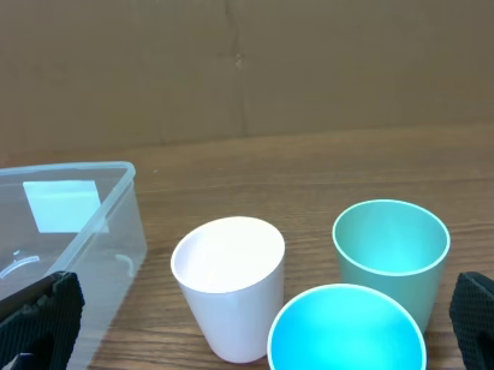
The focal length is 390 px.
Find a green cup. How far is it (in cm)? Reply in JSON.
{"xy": [391, 236], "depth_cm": 29.9}
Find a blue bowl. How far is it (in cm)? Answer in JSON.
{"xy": [343, 328], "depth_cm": 22.9}
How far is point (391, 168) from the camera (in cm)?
49.4
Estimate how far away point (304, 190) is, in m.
0.47
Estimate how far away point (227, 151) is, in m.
0.60
